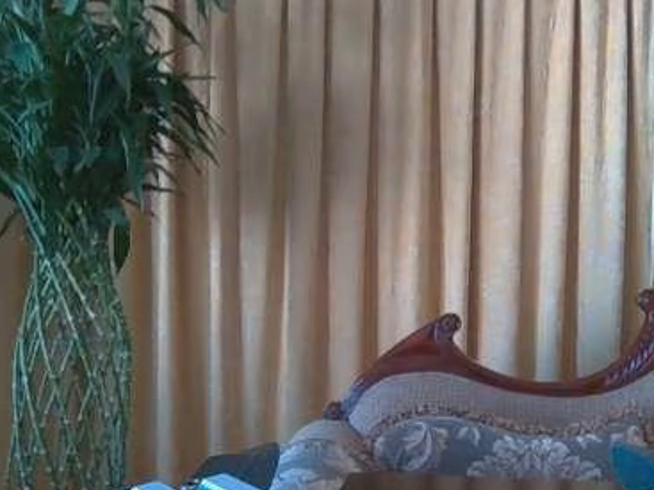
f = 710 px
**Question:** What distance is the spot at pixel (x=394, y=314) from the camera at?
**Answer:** 2.51 m

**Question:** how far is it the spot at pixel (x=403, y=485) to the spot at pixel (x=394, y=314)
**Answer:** 1.77 m

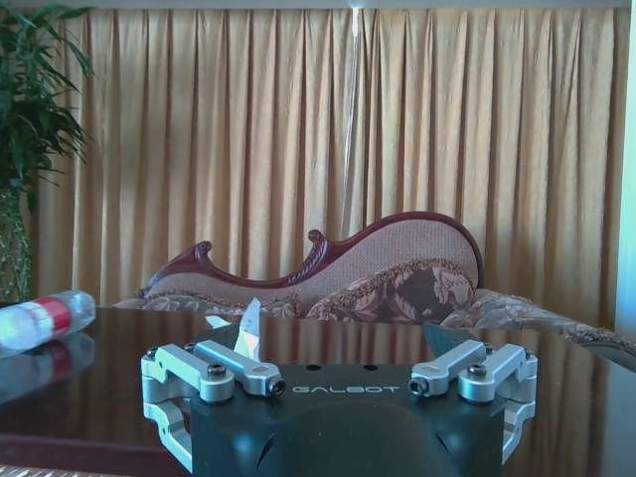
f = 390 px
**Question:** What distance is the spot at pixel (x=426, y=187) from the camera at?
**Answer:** 2.43 m

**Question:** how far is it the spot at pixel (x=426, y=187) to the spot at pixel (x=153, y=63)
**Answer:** 1.92 m

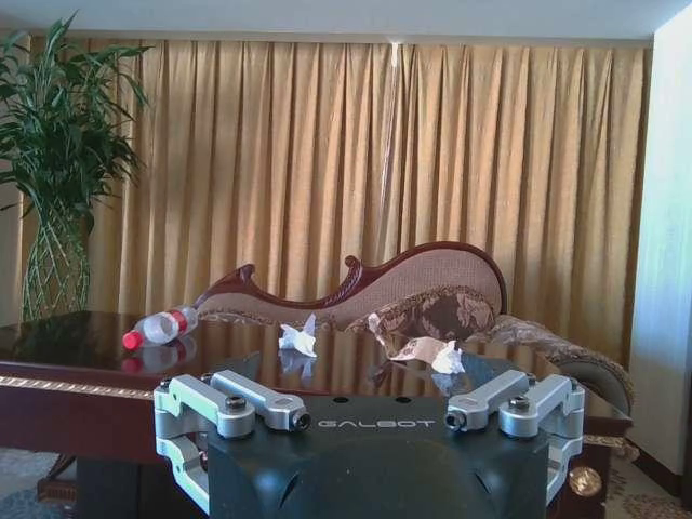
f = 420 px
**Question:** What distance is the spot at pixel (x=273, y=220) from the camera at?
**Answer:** 2.83 m

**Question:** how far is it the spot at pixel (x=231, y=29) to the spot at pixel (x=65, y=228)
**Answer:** 1.52 m

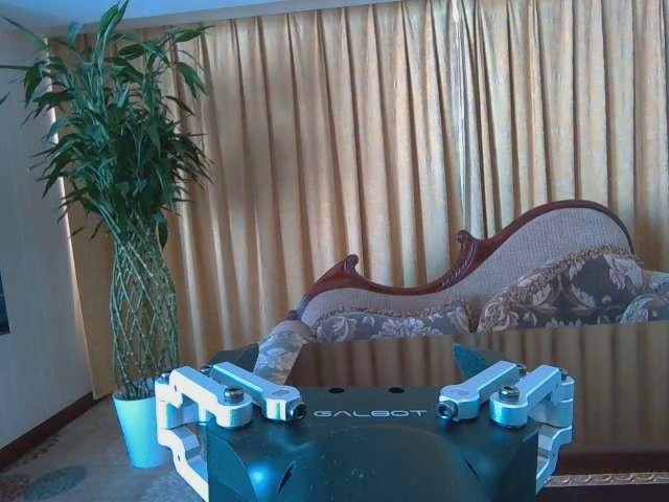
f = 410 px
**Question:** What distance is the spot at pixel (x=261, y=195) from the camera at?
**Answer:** 2.59 m

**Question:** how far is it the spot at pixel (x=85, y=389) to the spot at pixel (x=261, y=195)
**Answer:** 1.72 m

